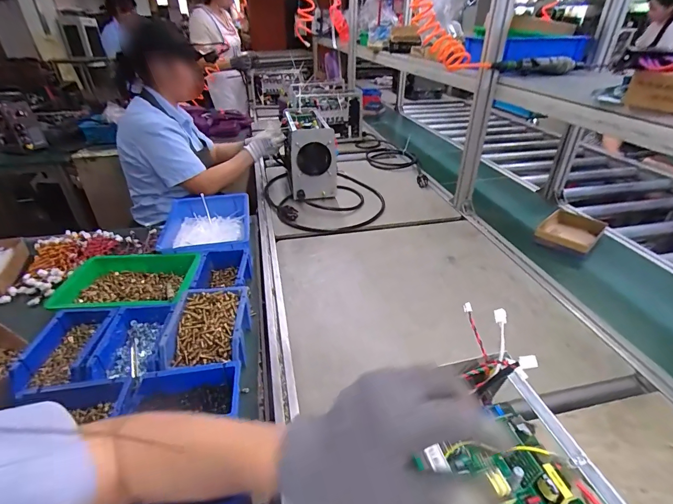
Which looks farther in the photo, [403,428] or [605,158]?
[605,158]

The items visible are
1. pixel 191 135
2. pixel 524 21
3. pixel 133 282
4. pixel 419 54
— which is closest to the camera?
pixel 133 282

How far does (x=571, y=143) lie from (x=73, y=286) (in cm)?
143.9

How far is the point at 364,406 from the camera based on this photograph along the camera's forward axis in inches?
9.37

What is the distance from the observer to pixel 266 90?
2538mm

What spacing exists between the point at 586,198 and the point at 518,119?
1.00 meters

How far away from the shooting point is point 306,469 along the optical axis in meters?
0.24

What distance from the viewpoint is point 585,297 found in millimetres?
917

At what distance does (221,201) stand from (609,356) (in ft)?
3.29

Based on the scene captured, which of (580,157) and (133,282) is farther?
(580,157)

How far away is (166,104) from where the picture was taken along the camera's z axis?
119.3cm

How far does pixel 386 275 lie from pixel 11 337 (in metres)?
0.76

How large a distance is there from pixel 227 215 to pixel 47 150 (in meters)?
1.33

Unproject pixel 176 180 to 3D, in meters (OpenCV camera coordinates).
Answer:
(-0.524, -0.235, 1.181)

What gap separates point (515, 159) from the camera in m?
1.71

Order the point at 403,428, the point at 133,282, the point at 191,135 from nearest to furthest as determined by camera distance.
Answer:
the point at 403,428 → the point at 133,282 → the point at 191,135

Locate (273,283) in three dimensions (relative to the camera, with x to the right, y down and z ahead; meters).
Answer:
(-0.149, 0.075, 0.855)

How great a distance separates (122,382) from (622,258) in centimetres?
108.4

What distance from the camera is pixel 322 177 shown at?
1206 mm

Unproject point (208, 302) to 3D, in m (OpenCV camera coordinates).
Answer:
(-0.236, 0.093, 0.665)

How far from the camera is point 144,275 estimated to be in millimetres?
808

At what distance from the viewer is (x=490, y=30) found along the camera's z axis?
36.68 inches

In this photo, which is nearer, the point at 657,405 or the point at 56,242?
the point at 657,405
